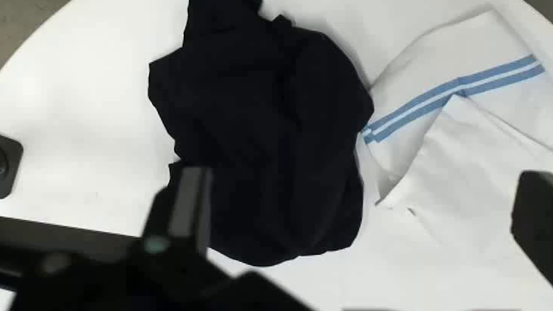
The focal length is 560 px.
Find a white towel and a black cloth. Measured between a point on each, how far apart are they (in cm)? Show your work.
White towel: pixel (468, 59), depth ≈ 63.6 cm
Black cloth: pixel (258, 96), depth ≈ 58.1 cm
Difference across the image ≈ 24.4 cm
Depth difference = 63.6 − 58.1 = 5.5 cm
Straight-line distance = √(difference across the image² + depth difference²) = √(24.4² + 5.5²) = 25.0 cm
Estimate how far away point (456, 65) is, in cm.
63.8
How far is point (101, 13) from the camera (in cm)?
66.9
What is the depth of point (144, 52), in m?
0.673
